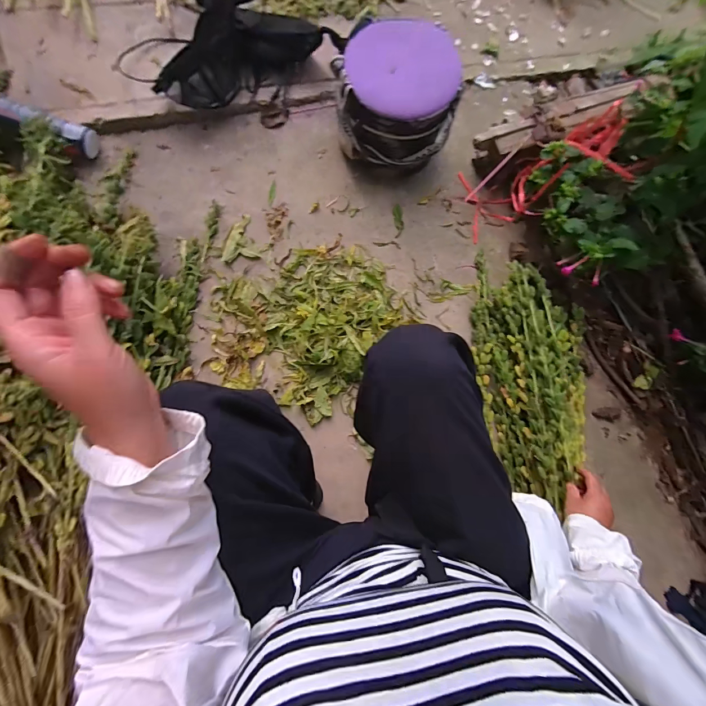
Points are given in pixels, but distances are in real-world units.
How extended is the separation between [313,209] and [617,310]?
73.6 cm

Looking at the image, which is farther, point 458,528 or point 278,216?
point 278,216

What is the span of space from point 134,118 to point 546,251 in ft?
3.297

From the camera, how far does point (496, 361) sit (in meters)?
0.741

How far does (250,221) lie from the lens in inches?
31.92

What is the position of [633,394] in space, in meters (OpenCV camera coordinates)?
(0.618, 0.091, 0.760)

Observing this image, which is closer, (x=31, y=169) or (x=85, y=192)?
(x=31, y=169)

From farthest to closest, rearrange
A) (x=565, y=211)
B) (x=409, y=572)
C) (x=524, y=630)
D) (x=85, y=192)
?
(x=85, y=192)
(x=565, y=211)
(x=409, y=572)
(x=524, y=630)

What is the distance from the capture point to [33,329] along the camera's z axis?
21.7cm

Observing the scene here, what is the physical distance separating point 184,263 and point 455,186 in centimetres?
67.0

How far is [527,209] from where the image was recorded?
760 mm

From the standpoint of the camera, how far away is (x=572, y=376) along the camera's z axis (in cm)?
75.4

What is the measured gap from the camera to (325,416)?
0.747 metres

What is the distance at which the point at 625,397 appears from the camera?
76.9 cm

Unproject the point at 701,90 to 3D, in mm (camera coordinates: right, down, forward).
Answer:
(500, -377, 495)

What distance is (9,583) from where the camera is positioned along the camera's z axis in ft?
1.844

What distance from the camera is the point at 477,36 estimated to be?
921 millimetres

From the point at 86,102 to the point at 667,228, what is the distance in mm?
1306

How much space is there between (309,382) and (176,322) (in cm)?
30.8

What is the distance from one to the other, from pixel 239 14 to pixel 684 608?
1558 mm

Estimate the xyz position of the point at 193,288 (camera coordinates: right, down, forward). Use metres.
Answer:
(-0.357, -0.144, 0.773)

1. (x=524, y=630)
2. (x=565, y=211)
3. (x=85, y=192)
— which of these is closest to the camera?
(x=524, y=630)

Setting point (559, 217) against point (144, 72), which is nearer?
point (559, 217)
